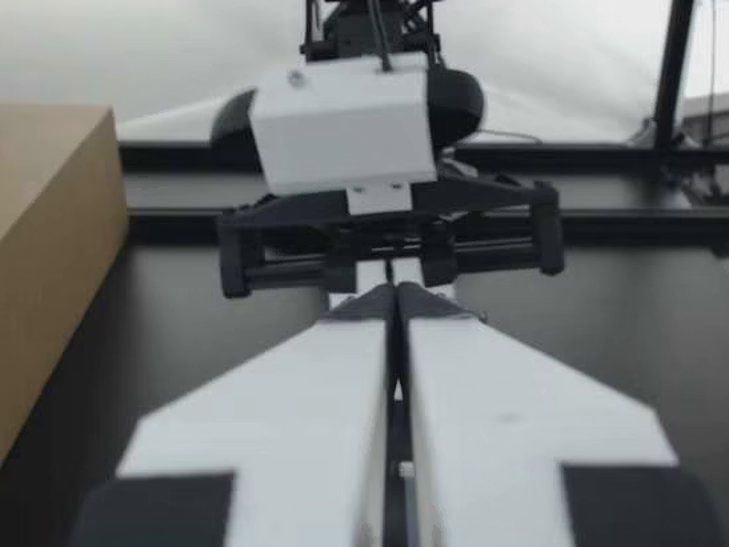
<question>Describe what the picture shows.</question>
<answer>A gripper with two white and black fingers points out over a dark surface, facing another black and white robotic device, with part of a brown box at the left edge.</answer>
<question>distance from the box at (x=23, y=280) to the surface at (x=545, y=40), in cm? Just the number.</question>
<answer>65.3</answer>
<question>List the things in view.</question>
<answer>In view are two white and black gripper fingers, a black and white robotic device, a brown cardboard-like box, a dark surface and black frame bars.</answer>
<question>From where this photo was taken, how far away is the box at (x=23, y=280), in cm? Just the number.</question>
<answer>55.0</answer>
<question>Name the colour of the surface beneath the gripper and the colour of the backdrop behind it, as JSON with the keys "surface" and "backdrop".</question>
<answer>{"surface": "dark grey", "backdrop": "whitish grey"}</answer>
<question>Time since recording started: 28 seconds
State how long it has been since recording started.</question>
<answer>It has been 28 seconds since recording started.</answer>
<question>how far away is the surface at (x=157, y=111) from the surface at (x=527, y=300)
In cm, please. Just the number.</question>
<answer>53.5</answer>
